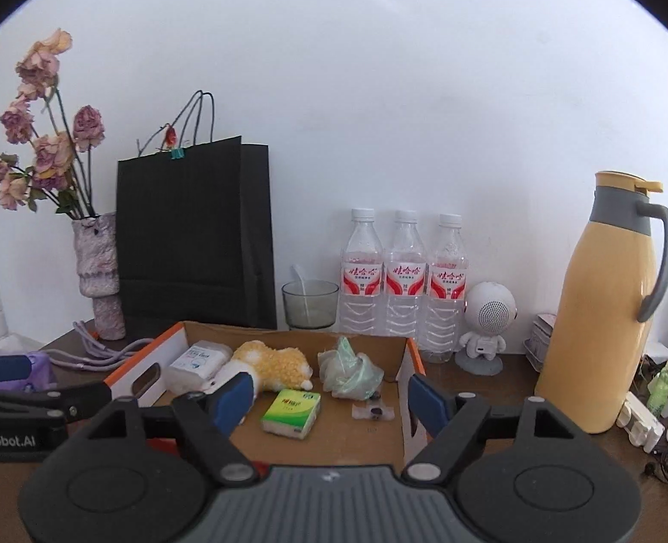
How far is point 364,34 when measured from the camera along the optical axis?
407 mm

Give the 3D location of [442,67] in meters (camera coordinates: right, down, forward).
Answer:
(0.167, -0.322, 0.404)

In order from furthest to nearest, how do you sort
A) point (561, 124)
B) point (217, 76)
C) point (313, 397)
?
point (217, 76) > point (561, 124) > point (313, 397)

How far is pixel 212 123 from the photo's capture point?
466 millimetres

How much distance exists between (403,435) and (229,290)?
0.944 ft

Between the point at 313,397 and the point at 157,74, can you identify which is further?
the point at 157,74

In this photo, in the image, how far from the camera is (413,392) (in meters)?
0.123

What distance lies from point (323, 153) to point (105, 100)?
522mm

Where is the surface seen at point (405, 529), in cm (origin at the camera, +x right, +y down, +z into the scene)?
(1.2, 4.0, 3.7)

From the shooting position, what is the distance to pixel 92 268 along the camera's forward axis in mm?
447

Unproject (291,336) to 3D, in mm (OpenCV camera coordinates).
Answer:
(-55, 84, 407)

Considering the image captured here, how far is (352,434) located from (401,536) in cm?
30.4

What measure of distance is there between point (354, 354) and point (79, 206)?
52.8 cm

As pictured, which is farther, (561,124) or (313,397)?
(561,124)

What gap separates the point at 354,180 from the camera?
1.536 ft

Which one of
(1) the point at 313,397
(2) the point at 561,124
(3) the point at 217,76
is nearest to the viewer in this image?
(1) the point at 313,397

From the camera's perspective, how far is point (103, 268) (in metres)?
0.458

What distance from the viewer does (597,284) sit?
0.264m

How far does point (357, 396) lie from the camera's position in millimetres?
353

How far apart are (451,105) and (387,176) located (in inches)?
6.16

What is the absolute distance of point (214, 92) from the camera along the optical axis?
1.521 ft

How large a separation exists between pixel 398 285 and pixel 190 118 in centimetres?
44.8

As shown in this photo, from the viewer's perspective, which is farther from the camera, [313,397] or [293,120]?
[293,120]
